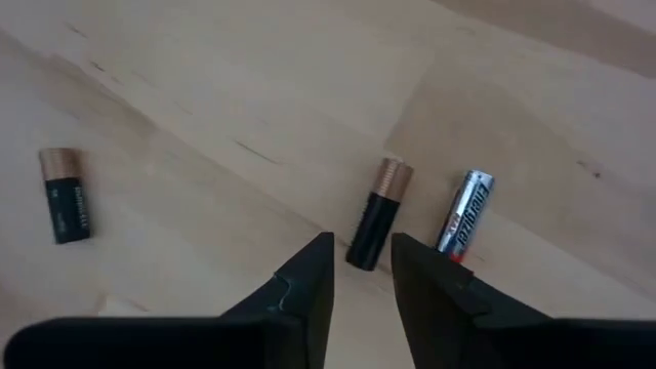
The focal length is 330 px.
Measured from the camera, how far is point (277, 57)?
0.515 ft

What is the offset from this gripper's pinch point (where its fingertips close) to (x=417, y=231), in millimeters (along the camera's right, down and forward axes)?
(28, 1, 39)

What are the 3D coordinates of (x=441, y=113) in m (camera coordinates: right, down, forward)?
(0.048, -0.032, 0.145)

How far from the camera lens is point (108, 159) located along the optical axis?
0.571 ft

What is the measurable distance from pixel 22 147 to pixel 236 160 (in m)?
0.127

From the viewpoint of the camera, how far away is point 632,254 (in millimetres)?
134

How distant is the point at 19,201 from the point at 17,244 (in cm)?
2.4

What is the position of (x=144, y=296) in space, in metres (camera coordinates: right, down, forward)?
(-0.098, 0.058, 0.173)

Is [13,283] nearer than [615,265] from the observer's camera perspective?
No

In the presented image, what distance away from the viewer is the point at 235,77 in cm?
16.1

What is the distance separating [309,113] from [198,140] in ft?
0.189

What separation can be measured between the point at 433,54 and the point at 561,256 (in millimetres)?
102

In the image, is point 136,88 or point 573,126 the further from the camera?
point 136,88

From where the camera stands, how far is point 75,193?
0.167 m

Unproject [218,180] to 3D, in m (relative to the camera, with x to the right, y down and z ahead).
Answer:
(-0.055, -0.003, 0.164)

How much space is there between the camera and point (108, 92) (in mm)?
173

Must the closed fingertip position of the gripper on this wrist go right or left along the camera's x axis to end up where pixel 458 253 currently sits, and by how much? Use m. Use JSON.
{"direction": "right", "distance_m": 0.041}

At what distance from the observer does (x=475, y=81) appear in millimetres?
143

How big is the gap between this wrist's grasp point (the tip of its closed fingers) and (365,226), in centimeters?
3.2

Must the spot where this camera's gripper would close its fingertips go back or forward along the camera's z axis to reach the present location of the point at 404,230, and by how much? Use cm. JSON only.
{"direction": "forward", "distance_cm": 4.0}

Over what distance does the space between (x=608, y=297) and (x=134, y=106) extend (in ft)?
0.772

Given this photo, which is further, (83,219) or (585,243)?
(83,219)

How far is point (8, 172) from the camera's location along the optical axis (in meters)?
0.185

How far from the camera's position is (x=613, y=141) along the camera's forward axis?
13.4cm

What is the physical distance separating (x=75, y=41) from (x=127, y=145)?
63 millimetres
